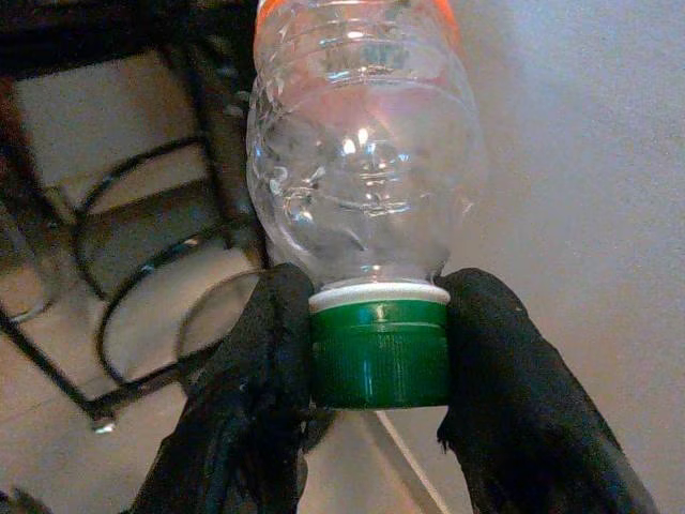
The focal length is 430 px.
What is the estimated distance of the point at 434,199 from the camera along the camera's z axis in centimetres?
9.4

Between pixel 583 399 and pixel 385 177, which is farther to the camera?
pixel 385 177

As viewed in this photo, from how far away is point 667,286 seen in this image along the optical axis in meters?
0.221

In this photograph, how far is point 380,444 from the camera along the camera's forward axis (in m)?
0.728

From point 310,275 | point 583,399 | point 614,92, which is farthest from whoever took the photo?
point 614,92

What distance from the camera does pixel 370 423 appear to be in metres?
0.750

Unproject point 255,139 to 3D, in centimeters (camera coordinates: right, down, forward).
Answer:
(-2.1, -2.7, 10.4)

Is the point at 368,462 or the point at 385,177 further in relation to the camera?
the point at 368,462

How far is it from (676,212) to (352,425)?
0.642 meters

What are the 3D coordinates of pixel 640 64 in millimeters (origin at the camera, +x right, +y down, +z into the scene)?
(133, -84, 193)

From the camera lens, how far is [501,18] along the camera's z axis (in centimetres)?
23.7

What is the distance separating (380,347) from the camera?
0.074 meters

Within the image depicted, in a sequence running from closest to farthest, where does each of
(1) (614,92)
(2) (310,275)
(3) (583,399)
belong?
(3) (583,399), (2) (310,275), (1) (614,92)

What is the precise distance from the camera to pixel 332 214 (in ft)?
0.297

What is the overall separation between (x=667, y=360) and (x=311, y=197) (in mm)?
244

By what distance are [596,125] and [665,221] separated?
5.7 cm

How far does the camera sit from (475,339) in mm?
71

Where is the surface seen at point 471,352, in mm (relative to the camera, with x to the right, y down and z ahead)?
(21, 17, 72)

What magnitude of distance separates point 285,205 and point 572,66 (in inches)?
7.72

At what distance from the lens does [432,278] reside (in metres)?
0.089

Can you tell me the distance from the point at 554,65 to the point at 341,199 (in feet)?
0.636

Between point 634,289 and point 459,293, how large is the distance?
0.685 ft
